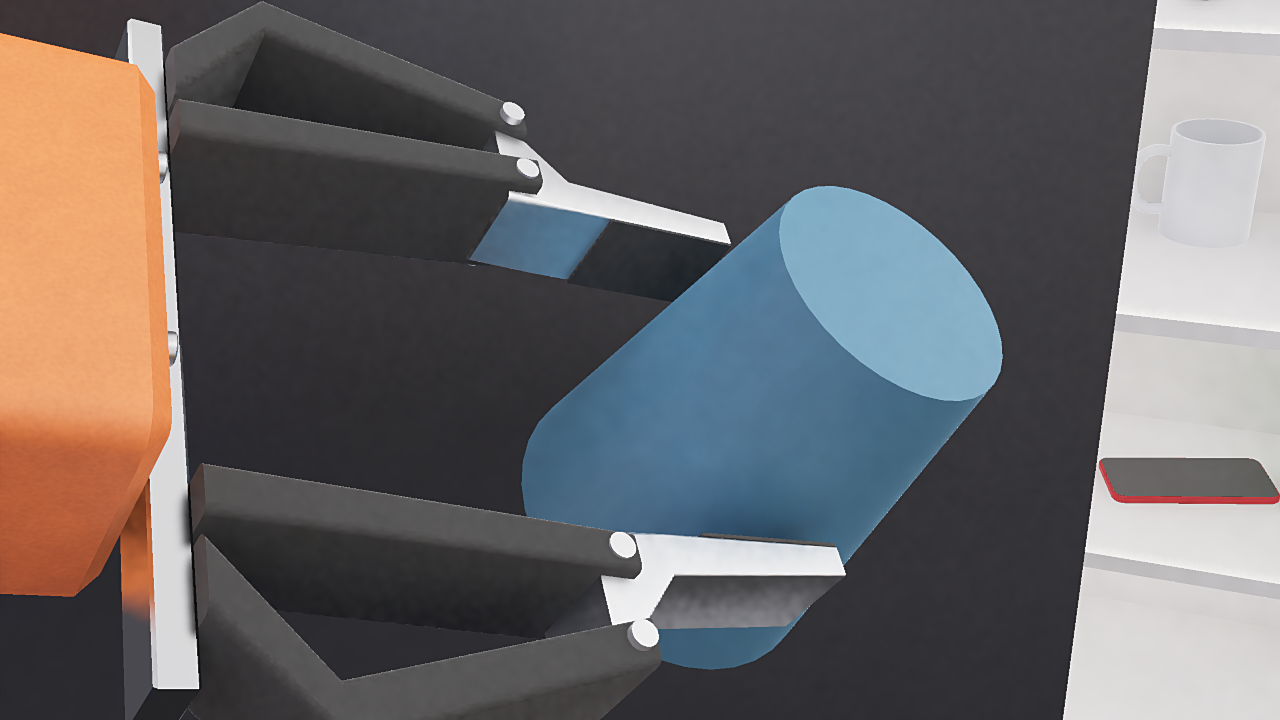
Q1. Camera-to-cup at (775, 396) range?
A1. around 243 millimeters

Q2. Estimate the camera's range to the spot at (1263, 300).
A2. around 1214 millimeters

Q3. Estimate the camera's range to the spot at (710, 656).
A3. around 281 millimeters

